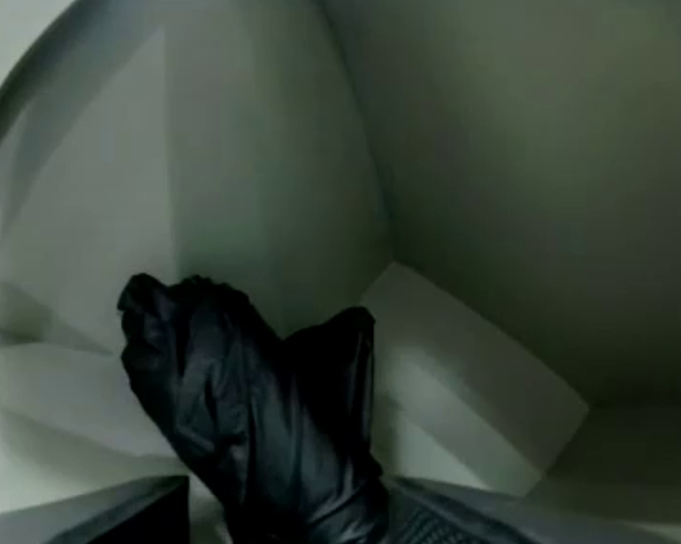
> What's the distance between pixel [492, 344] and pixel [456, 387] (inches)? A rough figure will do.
3
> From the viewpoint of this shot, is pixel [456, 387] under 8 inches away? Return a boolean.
False
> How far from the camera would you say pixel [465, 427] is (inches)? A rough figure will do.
11
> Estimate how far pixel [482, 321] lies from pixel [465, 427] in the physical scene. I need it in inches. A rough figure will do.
5
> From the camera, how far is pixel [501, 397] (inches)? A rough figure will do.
11
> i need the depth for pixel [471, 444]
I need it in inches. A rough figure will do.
11
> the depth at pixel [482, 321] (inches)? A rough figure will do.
13
